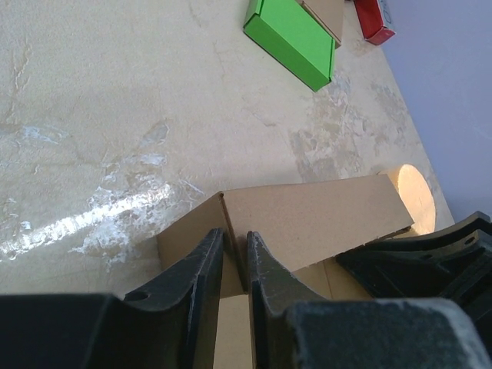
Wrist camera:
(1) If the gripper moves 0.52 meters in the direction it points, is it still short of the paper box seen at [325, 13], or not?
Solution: No
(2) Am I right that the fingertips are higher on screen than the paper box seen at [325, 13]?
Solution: No
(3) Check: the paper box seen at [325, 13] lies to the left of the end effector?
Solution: No
